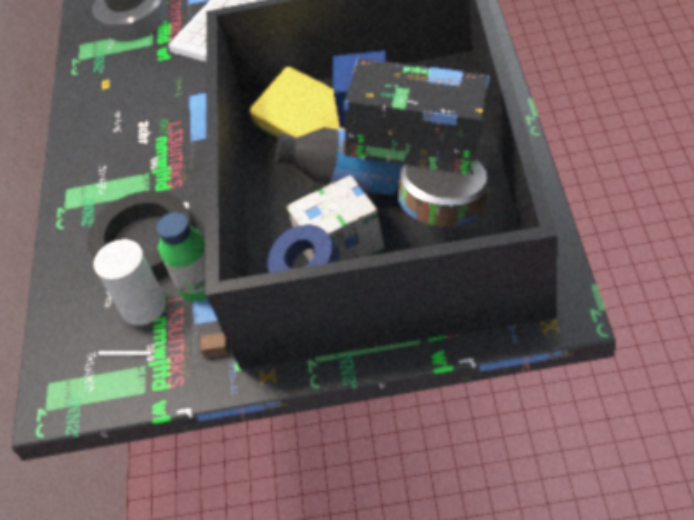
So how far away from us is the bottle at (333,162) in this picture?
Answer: 98.1 cm
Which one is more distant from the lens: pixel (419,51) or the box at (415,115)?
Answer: Pixel (419,51)
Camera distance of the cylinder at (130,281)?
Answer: 93.9 cm
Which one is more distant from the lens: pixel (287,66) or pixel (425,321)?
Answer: Pixel (287,66)
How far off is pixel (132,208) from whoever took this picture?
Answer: 106.9 cm
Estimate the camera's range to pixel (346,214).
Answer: 95.3 cm
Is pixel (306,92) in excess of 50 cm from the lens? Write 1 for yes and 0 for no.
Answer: 1
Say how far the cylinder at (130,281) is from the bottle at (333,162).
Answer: 22.9 cm
